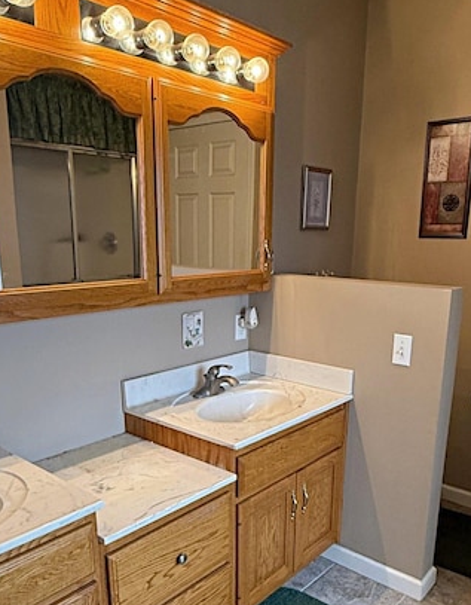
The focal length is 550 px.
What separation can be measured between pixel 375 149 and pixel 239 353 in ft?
4.57

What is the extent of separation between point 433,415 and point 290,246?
108 centimetres

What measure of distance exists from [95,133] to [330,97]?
5.06 feet

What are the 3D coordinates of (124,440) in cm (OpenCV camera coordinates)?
(-40, 51, 194)

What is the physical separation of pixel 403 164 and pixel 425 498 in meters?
1.76

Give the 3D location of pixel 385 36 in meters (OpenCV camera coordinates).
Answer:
(0.76, -1.29, 3.05)

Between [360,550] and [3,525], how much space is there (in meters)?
1.65

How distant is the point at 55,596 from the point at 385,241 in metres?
2.47

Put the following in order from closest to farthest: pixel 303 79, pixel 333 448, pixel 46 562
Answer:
pixel 46 562 < pixel 333 448 < pixel 303 79

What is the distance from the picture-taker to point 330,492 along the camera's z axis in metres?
2.22

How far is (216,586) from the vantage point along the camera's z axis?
167cm

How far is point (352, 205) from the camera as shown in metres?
3.16

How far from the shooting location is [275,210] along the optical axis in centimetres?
260

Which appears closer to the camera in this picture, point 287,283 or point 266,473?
point 266,473

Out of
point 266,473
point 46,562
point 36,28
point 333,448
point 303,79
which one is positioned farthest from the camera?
point 303,79

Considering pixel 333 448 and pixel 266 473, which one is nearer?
pixel 266 473

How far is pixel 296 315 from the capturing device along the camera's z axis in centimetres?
240

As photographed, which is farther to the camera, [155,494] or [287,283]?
[287,283]

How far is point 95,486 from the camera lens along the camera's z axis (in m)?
1.59

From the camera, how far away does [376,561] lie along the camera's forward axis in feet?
7.29

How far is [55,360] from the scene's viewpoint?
5.90 ft

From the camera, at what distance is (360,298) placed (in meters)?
2.20

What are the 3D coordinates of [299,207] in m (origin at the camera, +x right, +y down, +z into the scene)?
(0.30, -0.42, 2.72)
